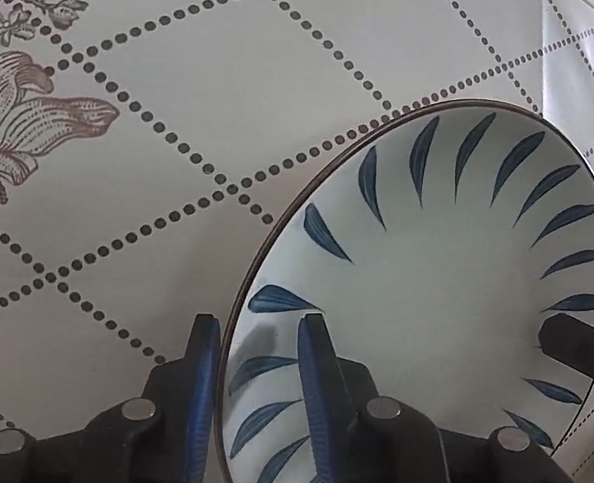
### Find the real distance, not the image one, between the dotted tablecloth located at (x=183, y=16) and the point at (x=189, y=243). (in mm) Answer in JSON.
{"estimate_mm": 70}

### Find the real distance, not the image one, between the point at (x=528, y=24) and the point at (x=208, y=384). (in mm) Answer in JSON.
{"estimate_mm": 194}

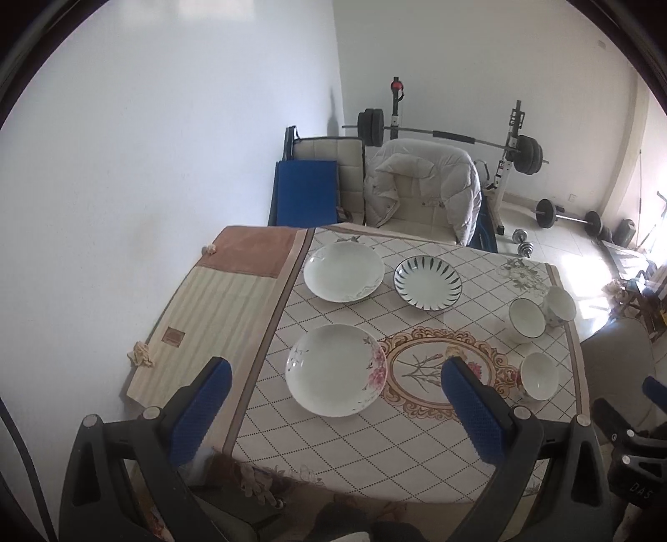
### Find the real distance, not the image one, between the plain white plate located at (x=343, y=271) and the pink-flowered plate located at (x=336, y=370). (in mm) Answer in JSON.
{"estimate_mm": 280}

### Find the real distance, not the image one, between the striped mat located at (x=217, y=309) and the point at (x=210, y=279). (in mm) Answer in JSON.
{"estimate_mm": 122}

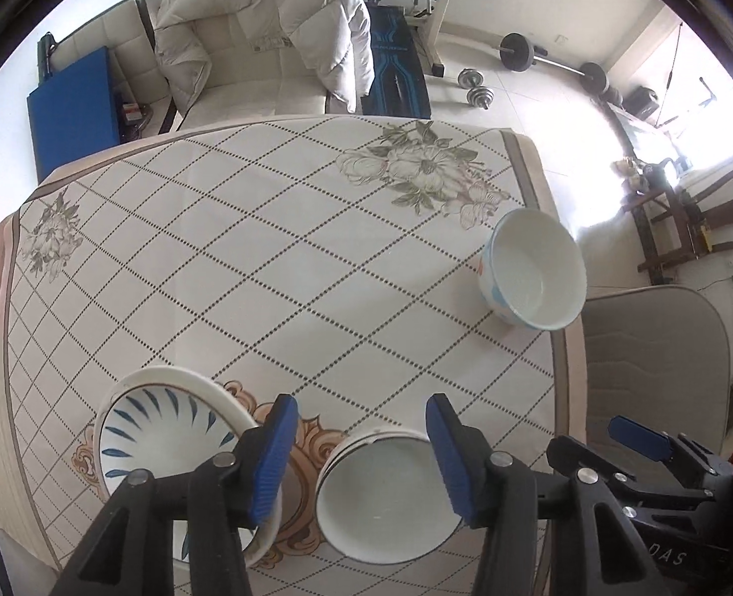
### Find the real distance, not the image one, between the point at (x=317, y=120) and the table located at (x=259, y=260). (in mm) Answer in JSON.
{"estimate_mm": 184}

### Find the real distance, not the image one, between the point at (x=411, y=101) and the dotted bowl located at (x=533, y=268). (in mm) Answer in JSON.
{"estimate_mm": 1122}

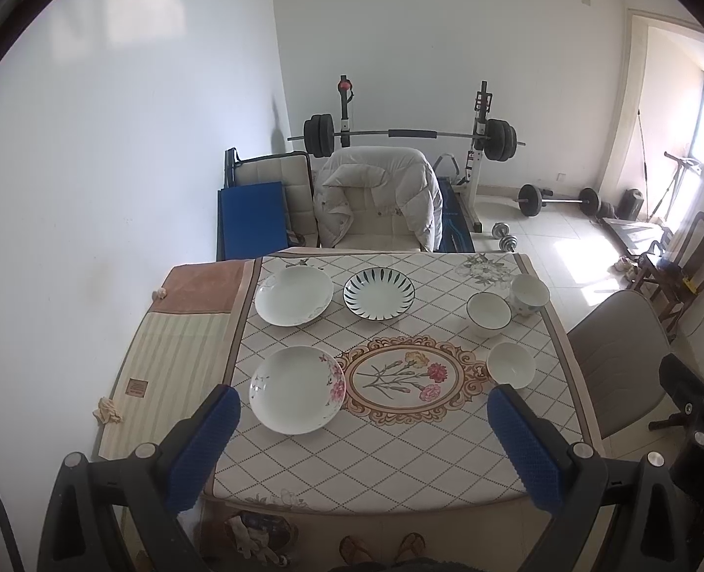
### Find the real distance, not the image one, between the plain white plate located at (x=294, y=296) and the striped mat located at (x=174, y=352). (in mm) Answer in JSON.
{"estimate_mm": 370}

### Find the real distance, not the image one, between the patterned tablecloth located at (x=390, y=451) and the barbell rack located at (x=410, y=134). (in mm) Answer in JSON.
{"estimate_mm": 1971}

